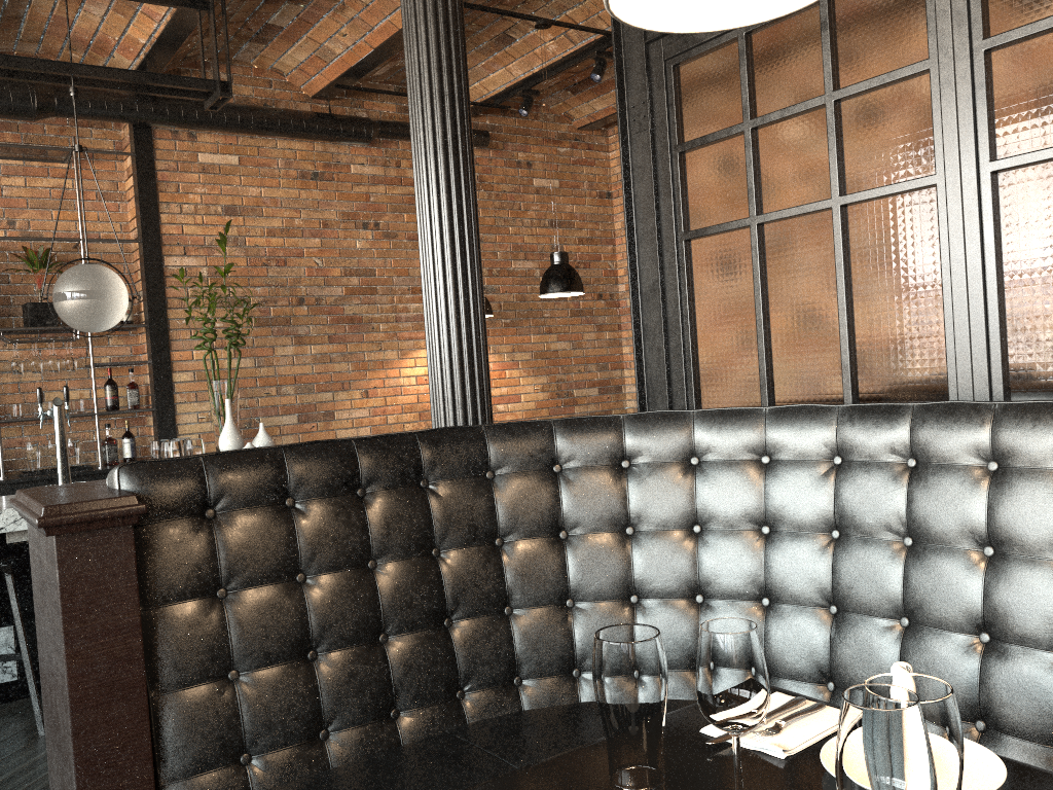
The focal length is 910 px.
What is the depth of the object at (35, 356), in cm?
599.3
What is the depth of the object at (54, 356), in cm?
591.4
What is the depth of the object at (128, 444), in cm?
625.9
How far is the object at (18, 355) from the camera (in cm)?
579.5
